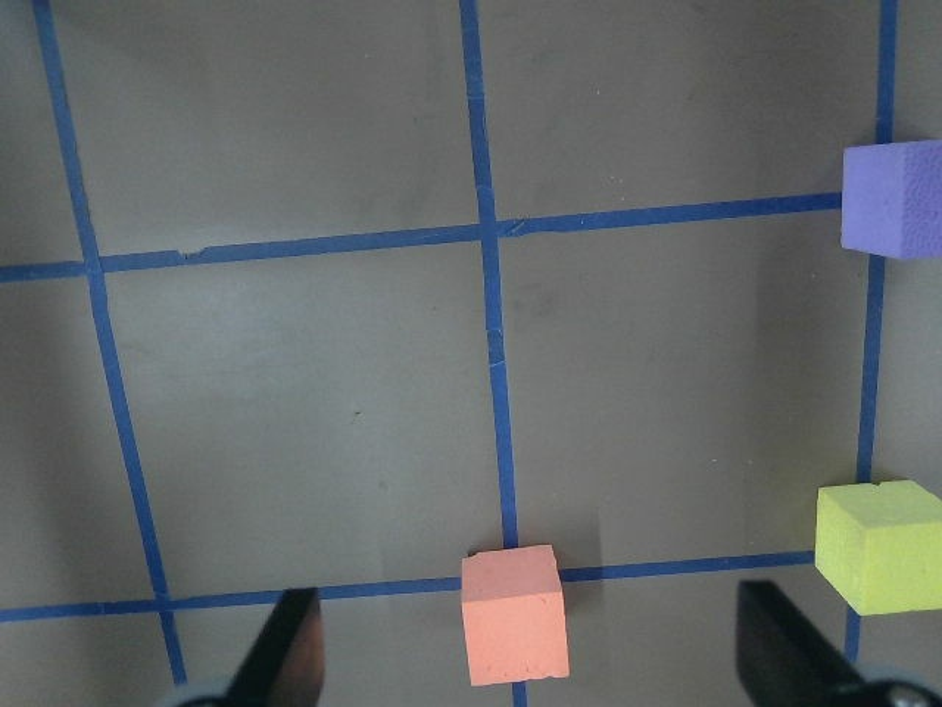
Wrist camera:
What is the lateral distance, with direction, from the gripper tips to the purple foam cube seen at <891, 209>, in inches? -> 8.3 in to the right.
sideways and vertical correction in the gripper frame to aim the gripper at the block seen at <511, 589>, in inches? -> 0.4 in to the right; 4.3 in down.
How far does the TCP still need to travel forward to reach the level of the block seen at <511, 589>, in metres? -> About 0.247 m.
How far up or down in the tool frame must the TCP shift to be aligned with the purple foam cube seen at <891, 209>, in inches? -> 4.6 in up.
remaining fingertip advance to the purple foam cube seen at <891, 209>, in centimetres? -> About 21.4 cm.
